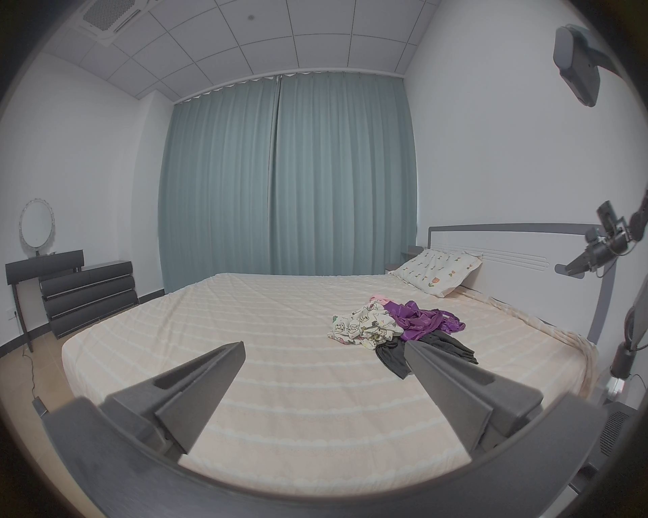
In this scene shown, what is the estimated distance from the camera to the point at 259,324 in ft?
2.205

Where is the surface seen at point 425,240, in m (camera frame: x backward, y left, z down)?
(-1.629, -1.035, -0.188)

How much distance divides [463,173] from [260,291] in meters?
1.683

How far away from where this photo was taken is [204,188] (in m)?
1.803

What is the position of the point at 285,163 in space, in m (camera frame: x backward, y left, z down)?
(-1.757, 0.417, -1.046)

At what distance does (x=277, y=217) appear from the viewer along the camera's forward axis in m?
1.838

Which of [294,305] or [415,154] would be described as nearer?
[294,305]

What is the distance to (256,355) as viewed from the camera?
0.480m

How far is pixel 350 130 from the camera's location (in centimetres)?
169.2

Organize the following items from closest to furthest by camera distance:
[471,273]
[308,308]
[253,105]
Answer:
1. [308,308]
2. [471,273]
3. [253,105]

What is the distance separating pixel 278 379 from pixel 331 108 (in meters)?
2.436

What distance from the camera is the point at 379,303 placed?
67.3 centimetres

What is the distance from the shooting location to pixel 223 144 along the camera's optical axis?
172.2 cm

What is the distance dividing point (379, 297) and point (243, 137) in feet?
7.332

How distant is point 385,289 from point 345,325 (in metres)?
0.650

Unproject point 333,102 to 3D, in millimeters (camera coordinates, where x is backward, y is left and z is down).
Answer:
(-1643, -125, -1852)

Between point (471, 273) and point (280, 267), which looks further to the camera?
point (280, 267)

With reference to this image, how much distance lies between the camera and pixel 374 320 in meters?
0.566

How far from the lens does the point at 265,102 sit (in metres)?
1.641

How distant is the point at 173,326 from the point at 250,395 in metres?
0.506

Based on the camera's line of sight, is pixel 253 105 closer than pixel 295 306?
No

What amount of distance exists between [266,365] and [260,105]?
8.471 ft

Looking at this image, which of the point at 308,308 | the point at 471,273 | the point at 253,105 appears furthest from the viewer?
the point at 253,105
